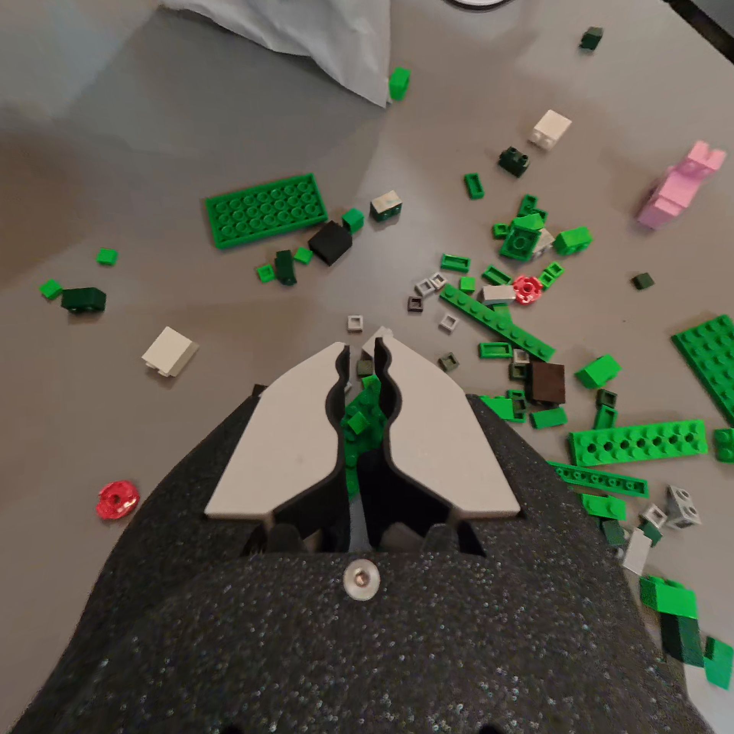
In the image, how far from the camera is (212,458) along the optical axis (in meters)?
0.075

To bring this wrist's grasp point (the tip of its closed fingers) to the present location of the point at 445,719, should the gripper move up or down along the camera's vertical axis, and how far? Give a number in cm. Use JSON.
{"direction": "down", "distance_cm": 5.2}

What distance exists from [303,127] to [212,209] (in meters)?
0.082

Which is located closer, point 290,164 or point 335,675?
point 335,675

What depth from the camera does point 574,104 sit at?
0.207m

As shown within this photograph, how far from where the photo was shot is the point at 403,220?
0.183m

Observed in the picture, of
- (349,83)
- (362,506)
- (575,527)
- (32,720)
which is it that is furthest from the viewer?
(349,83)

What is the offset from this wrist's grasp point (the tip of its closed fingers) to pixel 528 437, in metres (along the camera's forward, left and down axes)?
(0.008, -0.081, 0.045)

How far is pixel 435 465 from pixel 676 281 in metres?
0.202

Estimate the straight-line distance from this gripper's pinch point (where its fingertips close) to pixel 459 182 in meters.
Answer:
0.128

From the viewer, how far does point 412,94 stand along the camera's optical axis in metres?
0.208

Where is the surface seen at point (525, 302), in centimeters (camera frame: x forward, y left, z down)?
(16.8, -8.6, -3.5)

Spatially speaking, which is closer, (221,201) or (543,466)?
(543,466)

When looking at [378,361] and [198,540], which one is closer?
[198,540]

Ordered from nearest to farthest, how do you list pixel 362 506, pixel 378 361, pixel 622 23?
pixel 378 361
pixel 362 506
pixel 622 23

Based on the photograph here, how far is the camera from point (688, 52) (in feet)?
0.723

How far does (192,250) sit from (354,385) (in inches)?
4.80

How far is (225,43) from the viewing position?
21.7 cm

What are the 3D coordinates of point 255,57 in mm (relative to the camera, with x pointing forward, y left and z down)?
(214, 77, -215)

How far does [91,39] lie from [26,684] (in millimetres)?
372

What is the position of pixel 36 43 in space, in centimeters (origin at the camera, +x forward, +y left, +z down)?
(21.3, 22.9, -22.3)

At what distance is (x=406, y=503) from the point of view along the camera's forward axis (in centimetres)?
7.0

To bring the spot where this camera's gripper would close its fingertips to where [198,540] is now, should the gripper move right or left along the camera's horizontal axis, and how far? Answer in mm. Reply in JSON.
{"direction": "left", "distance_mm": 31}

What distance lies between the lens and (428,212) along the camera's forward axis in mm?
185

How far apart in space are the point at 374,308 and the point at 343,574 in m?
0.136

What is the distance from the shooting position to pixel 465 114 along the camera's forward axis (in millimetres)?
204

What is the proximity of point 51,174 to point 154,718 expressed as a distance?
10.77 inches
